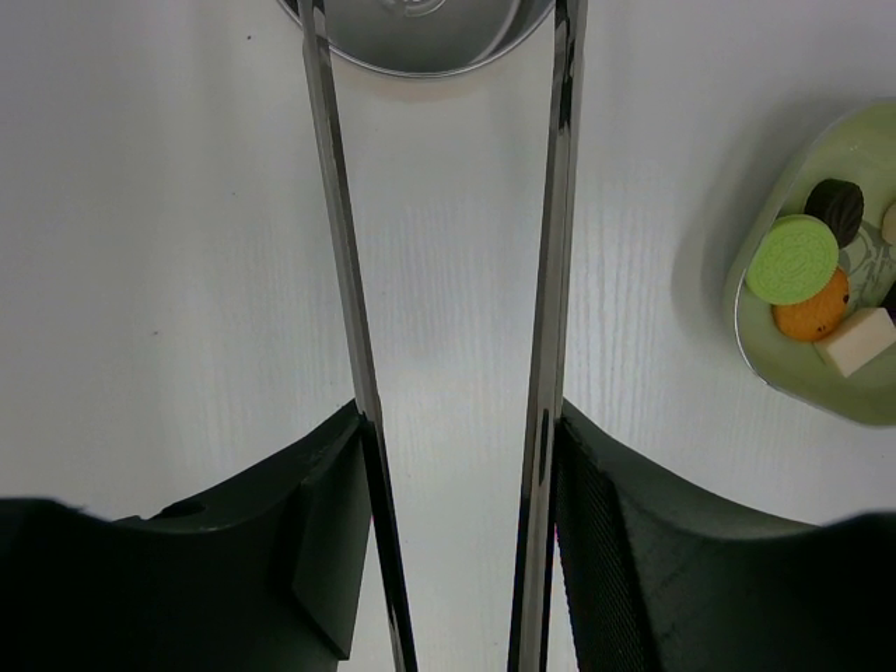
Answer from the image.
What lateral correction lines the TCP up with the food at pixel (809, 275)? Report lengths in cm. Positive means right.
+17.3
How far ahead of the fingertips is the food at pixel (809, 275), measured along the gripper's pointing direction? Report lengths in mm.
116
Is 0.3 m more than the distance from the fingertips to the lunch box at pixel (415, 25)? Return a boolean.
True
